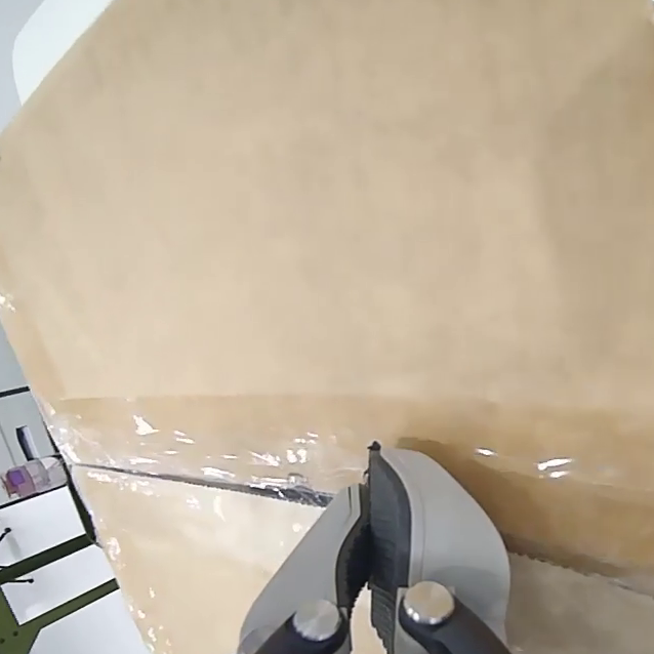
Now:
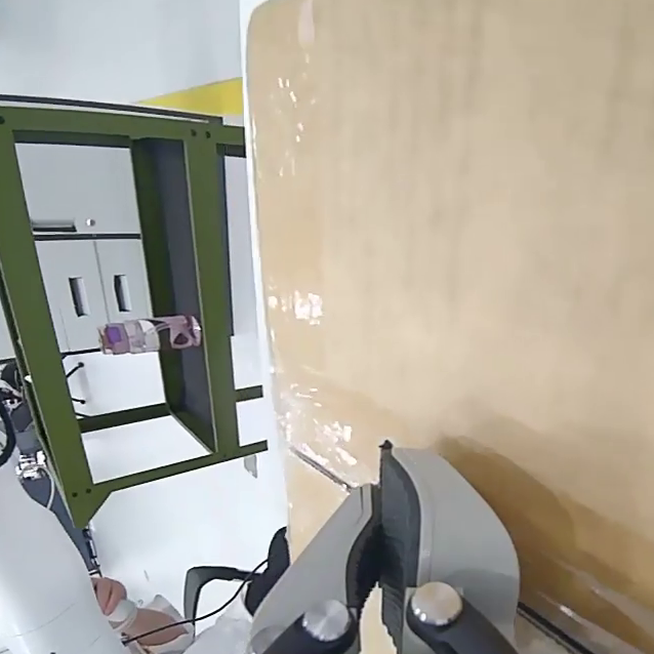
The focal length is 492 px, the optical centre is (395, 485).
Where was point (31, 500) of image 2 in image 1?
out of view
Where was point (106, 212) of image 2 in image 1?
out of view
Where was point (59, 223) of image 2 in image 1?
out of view
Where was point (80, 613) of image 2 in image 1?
out of view
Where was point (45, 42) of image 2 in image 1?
out of view
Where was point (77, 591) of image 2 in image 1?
out of view
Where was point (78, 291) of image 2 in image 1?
out of view
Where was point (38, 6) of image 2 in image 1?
out of view
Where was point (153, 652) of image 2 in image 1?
out of view
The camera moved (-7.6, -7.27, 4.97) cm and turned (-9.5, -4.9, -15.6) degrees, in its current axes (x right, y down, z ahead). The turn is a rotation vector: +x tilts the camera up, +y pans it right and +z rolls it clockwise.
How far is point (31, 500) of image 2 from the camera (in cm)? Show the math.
Same point in image 1: out of view, so can't triangulate
Depth by eye: about 42.0 cm
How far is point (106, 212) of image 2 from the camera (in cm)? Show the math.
Same point in image 1: out of view, so can't triangulate
Depth by eye: about 126.8 cm
